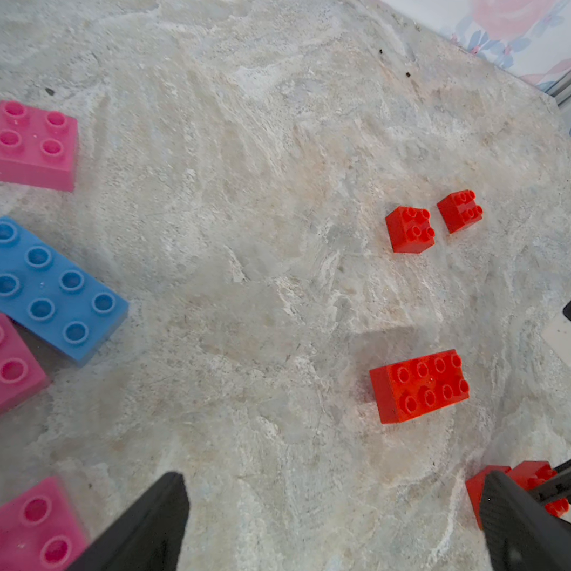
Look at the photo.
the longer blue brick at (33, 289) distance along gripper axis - 8cm
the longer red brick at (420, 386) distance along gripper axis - 11cm
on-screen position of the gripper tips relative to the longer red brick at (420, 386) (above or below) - Below
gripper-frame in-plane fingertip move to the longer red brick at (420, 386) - 5cm right; 7cm down
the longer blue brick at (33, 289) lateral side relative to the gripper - Left
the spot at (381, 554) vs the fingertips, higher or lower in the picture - Lower
